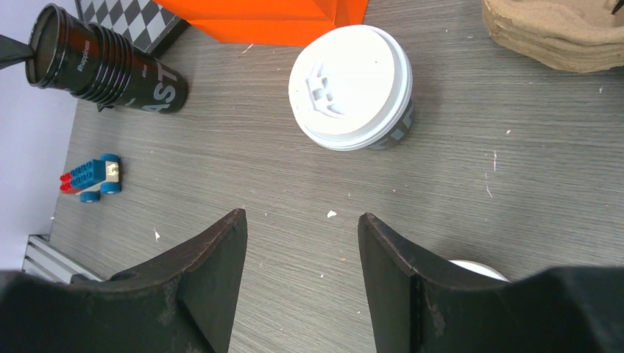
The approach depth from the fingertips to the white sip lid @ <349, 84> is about 0.11 m.
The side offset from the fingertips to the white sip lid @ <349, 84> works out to 0.03 m right.
